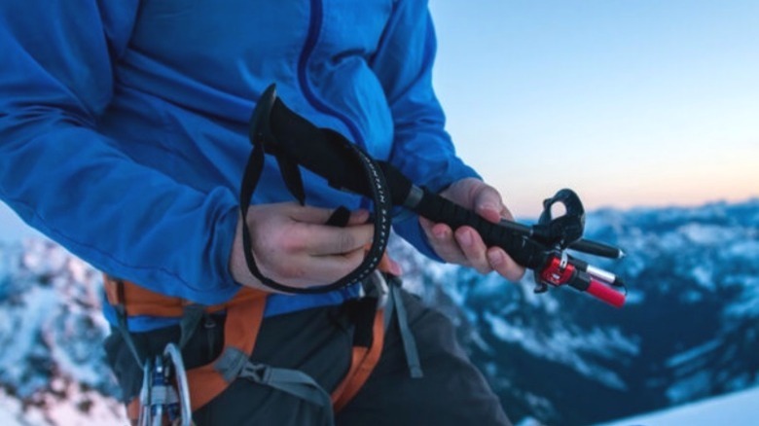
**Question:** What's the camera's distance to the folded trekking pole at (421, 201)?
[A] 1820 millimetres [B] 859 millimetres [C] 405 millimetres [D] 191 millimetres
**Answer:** B

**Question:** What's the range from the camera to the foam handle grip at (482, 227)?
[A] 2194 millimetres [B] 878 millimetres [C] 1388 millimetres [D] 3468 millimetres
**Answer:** B

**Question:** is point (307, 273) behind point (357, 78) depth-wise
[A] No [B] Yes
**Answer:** A

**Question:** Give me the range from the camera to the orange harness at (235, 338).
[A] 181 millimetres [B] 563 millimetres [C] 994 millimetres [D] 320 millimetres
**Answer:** C

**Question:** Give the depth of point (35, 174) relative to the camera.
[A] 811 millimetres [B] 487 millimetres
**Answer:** A

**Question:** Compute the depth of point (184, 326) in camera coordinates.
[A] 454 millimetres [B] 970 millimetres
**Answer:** B

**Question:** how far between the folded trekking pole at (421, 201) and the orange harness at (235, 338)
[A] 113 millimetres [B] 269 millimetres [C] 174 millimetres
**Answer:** B

